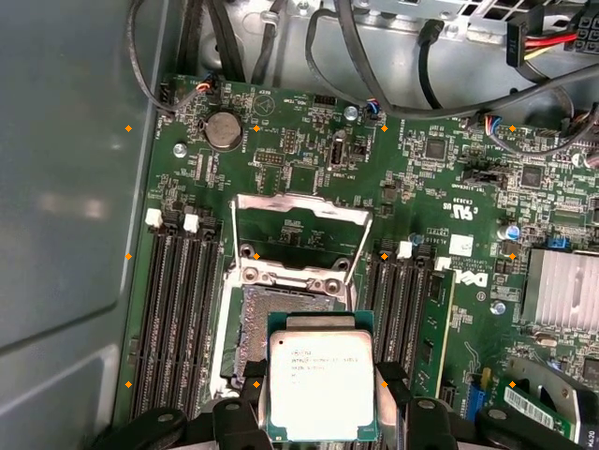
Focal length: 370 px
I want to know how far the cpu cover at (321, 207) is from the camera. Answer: 21 centimeters
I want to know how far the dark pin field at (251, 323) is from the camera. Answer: 21 centimeters
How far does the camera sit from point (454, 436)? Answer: 10 centimeters
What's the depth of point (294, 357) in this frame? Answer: 15 centimeters
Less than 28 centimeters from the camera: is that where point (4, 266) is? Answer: yes
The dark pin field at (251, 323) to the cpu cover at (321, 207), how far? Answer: 8 centimeters
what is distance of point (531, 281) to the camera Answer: 21 centimeters
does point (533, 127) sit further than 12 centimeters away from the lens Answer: yes
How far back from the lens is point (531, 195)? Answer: 21 centimeters
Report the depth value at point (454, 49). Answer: 23 centimeters
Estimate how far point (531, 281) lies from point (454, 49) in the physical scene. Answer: 15 centimeters
